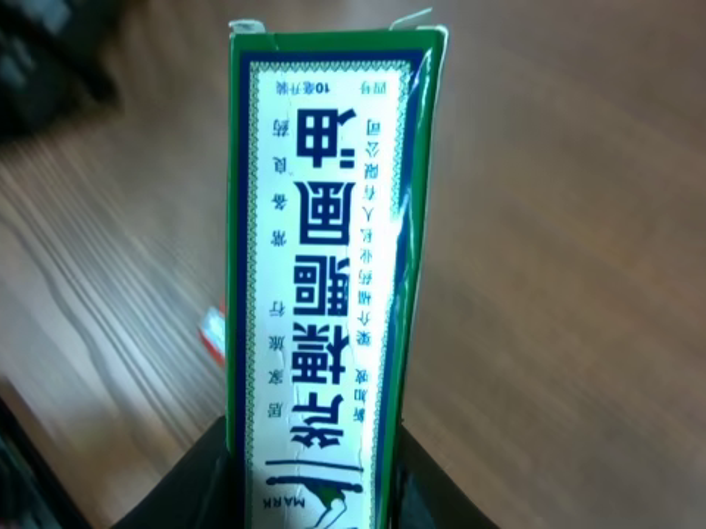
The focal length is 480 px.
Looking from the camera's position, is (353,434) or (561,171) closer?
(353,434)

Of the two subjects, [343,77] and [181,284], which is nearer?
[343,77]

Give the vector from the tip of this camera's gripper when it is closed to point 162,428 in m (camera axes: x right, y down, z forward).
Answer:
(-0.146, 0.099, 0.280)

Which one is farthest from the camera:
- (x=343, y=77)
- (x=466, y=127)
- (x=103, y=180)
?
(x=103, y=180)

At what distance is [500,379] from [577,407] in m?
0.046

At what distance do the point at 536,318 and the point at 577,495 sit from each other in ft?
0.355

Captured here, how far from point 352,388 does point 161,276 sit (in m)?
0.354

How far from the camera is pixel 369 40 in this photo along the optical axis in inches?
2.60

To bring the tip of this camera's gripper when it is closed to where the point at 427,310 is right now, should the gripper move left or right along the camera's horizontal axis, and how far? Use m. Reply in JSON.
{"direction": "right", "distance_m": 0.059}

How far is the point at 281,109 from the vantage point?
67 millimetres

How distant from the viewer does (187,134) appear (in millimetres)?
396

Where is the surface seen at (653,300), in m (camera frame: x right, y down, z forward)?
(0.178, 0.022, 0.300)

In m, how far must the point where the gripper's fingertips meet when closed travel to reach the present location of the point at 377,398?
0.028

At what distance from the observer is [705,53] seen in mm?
307

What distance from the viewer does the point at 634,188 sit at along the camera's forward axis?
309mm

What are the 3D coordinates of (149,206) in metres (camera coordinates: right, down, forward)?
(-0.177, -0.050, 0.399)

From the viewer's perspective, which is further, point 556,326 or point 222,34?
point 222,34

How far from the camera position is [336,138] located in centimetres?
6.8

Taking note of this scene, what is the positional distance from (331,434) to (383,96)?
0.051 meters

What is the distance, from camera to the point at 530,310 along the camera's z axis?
31.6 cm

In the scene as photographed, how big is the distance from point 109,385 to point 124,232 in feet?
0.437

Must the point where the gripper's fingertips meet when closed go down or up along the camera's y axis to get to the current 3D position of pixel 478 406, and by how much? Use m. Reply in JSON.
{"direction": "down", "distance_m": 0.058}

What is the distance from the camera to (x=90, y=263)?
1.343 ft

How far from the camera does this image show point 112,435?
386mm

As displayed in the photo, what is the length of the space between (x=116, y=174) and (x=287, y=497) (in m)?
0.409

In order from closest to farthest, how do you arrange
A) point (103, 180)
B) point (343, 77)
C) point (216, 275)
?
point (343, 77) < point (216, 275) < point (103, 180)

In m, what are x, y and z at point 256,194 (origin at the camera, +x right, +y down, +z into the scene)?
(-0.014, -0.010, 0.069)
